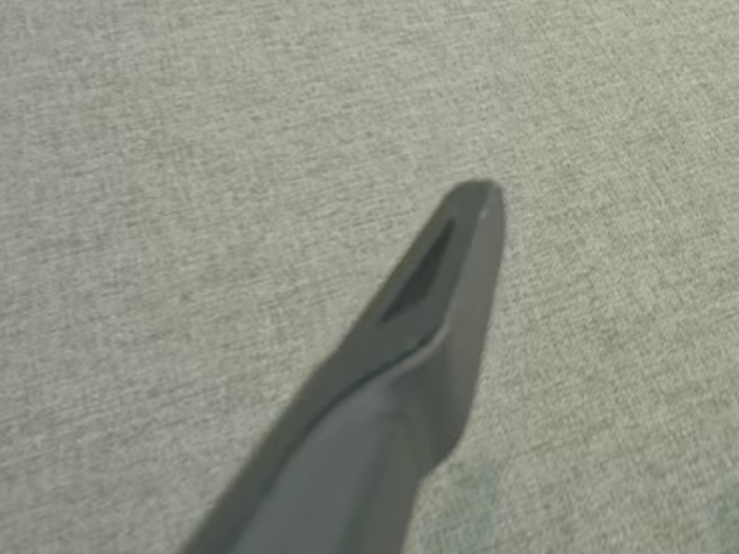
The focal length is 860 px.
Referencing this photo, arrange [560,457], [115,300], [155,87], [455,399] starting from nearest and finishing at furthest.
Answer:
[455,399]
[560,457]
[115,300]
[155,87]

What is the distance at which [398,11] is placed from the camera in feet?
0.716

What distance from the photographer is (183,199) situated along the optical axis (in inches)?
7.50

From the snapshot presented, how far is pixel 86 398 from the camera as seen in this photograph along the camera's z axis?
0.170 metres

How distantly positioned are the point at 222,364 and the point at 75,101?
77mm

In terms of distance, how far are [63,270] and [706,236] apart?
0.126 meters

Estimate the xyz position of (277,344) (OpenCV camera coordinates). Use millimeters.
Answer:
(-16, 12, 171)

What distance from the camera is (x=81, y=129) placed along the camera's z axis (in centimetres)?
20.4

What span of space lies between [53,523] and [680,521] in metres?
0.102

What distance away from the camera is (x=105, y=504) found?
0.159m

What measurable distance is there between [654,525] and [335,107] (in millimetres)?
114

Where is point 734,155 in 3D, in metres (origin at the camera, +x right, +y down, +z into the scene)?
(0.082, -0.027, 0.183)

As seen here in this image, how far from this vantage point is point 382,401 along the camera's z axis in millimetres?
81

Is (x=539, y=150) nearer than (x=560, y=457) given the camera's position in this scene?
No

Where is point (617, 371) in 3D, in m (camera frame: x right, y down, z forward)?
(0.046, 0.019, 0.160)

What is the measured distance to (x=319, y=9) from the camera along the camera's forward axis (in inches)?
8.70

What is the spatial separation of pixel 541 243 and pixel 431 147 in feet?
0.114

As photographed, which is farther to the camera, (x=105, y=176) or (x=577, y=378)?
(x=105, y=176)

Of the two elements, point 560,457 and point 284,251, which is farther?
point 284,251

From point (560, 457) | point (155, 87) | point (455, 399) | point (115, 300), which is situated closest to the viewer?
point (455, 399)

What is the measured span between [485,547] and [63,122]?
0.421 ft

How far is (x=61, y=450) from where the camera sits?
165mm

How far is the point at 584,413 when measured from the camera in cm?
15.7
